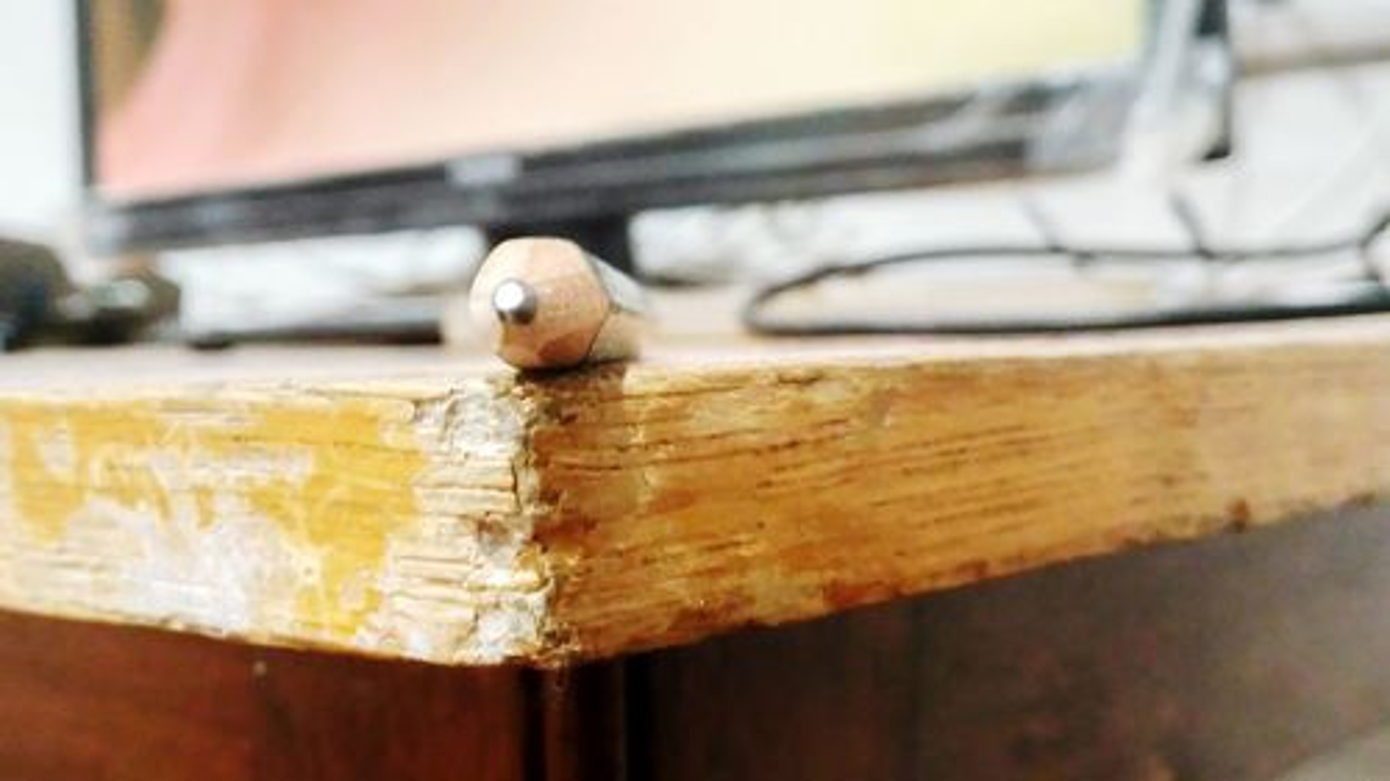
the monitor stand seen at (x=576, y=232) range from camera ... 118.9cm
